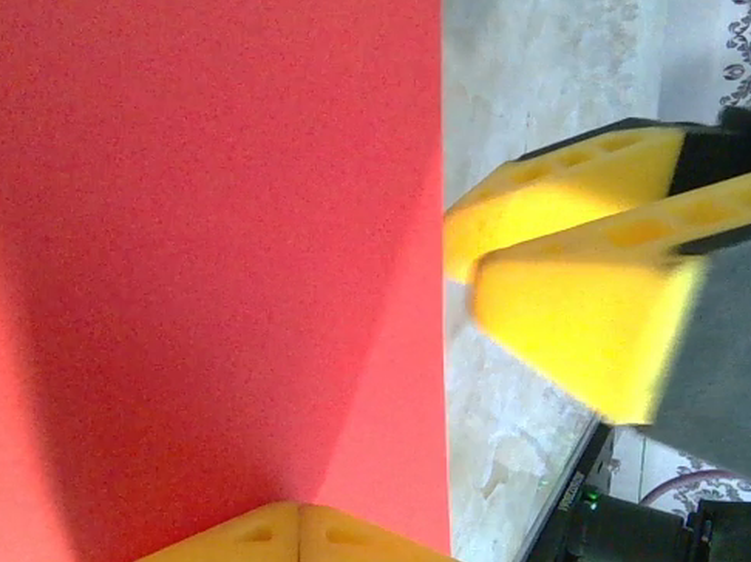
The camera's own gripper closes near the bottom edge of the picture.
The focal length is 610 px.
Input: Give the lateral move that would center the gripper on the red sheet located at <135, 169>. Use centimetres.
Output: left: 2.2 cm
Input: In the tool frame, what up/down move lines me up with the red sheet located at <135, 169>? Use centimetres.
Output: up: 5.4 cm
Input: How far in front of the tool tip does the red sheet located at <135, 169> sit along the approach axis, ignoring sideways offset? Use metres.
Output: about 0.011 m
